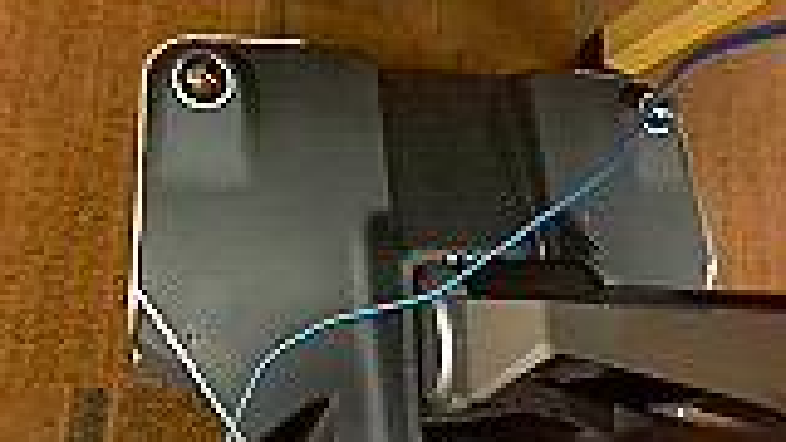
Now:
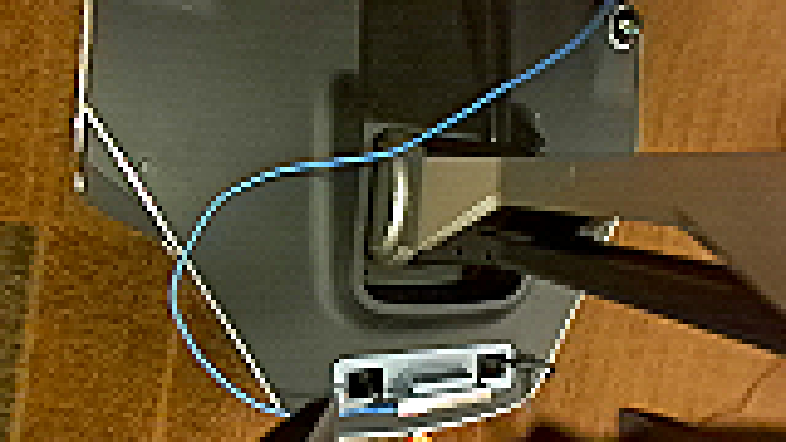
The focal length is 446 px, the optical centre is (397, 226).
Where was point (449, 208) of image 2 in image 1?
[499, 356]
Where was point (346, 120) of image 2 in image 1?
[382, 262]
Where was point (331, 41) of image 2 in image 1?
[360, 187]
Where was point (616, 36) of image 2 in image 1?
[651, 123]
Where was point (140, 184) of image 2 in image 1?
[188, 360]
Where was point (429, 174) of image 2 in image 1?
[473, 317]
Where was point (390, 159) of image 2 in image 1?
[430, 301]
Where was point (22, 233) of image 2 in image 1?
[95, 396]
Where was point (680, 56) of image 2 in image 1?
[728, 117]
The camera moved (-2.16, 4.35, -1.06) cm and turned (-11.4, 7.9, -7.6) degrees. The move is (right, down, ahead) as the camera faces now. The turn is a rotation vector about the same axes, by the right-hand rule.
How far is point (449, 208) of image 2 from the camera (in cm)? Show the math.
Same point in image 1: (499, 356)
Lens distortion: small
Without the rotation = (499, 356) rotated by (11.4, -7.9, 7.6) degrees = (422, 270)
Parallax in y = 270 - 208 = 62 px
Pixels from centre = 270 - 226 = 44 px
Depth = (focal length * move down - pixels from centre * move ahead) / parallax = (446 * 4.35 - 44 * (-1.06)) / 62 = (1940.1 - (-46.64)) / 62 = 1986.74 / 62 = 32.0 cm
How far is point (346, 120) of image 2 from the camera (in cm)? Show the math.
Same point in image 1: (382, 262)
Lens distortion: small
Without the rotation = (382, 262) rotated by (11.4, -7.9, 7.6) degrees = (321, 166)
Parallax in y = 166 - 120 = 46 px
Pixels from centre = 166 - 226 = -60 px
Depth = (focal length * move down - pixels from centre * move ahead) / parallax = (446 * 4.35 - (-60) * (-1.06)) / 46 = (1940.1 - 63.6) / 46 = 1876.5 / 46 = 40.8 cm
